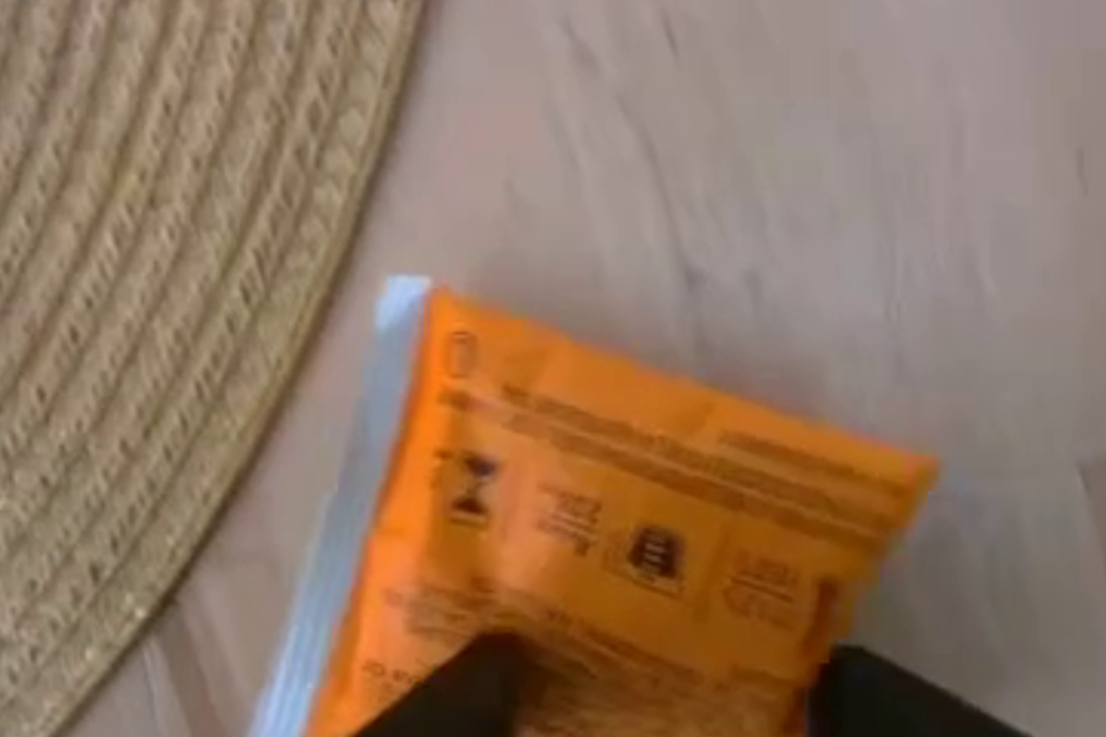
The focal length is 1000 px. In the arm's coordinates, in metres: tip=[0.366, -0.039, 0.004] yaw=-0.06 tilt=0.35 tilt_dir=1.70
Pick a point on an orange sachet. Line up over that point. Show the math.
Orange sachet: pixel (600, 704)
Spot straight below the gripper: (684, 686)
Error right in the picture ≈ -0.009 m
Error up in the picture ≈ -0.002 m
Picture right, in the arm's axes = (cos(yaw), sin(yaw)) = (cos(-0.06), sin(-0.06)) = (0.998, -0.060)
Picture up, in the arm's axes = (-sin(yaw), cos(yaw)) = (0.060, 0.998)
Move = error right * picture right + error up * picture up = -0.009 * (0.998, -0.060) + (-0.002) * (0.060, 0.998) = (-0.009, -0.001) m
New position = tip + move = (0.366, -0.039) + (-0.009, -0.001) = (0.357, -0.040) m
Distance to move = sqrt((-0.009)^2 + (-0.001)^2) = 0.009 m
Lined up before the move (within 0.02 m)? 0.009 < 0.02, so yes
